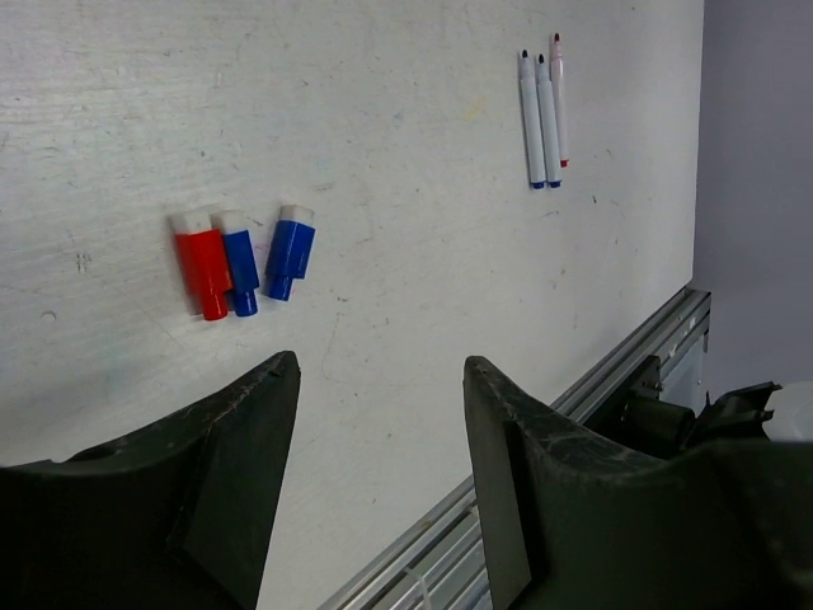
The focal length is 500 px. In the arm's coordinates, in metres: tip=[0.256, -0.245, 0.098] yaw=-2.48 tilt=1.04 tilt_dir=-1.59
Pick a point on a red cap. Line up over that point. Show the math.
Red cap: at (201, 261)
Where the gripper would land: (238, 329)
Offset right in the image ≈ -0.021 m
Offset up in the image ≈ 0.029 m
Image right, in the arm's axes = (cos(yaw), sin(yaw)) = (cos(-2.48), sin(-2.48)) = (-0.789, -0.614)
Image up, in the arm's axes = (-sin(yaw), cos(yaw)) = (0.614, -0.789)
Move = offset right × image right + offset up × image up = -0.021 × (-0.789, -0.614) + 0.029 × (0.614, -0.789) = (0.034, -0.010) m
New position = tip + move = (0.256, -0.245) + (0.034, -0.010) = (0.290, -0.255) m
Distance to move = √(0.034² + (-0.010)²) = 0.035 m
Lined up before the move (within 0.02 m)? 0.035 ≥ 0.02, so no
